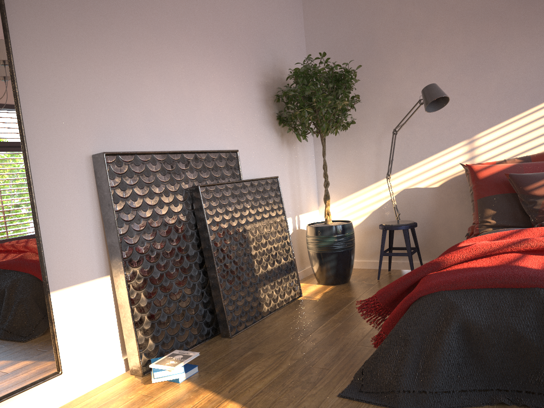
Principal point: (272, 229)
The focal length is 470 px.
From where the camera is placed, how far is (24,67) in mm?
2218

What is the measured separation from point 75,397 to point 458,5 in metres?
4.08

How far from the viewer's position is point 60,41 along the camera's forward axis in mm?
2382

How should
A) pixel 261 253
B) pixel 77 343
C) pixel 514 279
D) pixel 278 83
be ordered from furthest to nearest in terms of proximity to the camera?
pixel 278 83, pixel 261 253, pixel 77 343, pixel 514 279

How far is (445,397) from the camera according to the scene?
78.6 inches

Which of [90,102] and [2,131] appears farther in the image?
[90,102]

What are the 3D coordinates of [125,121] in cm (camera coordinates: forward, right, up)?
(274, -85, 63)

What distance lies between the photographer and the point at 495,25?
3.85 metres

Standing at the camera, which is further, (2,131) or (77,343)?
(77,343)

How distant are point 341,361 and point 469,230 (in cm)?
181

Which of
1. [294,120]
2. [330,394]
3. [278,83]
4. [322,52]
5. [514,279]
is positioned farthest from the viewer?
[322,52]

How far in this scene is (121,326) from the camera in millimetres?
2687

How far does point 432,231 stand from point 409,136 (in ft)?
2.98

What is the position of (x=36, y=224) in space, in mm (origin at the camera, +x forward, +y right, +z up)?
(2233, -1119, 26)

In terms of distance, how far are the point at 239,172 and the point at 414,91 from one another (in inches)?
73.8

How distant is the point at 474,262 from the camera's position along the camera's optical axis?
231 cm

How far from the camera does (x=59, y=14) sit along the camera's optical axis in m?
2.38

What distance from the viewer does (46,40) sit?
91.3 inches

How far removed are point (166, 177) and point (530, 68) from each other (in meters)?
3.02

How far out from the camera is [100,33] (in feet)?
8.52

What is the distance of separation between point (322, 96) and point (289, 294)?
1.67m

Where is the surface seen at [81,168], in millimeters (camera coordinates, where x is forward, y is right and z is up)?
(2478, -1003, 322)

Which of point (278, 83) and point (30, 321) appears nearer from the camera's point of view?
point (30, 321)
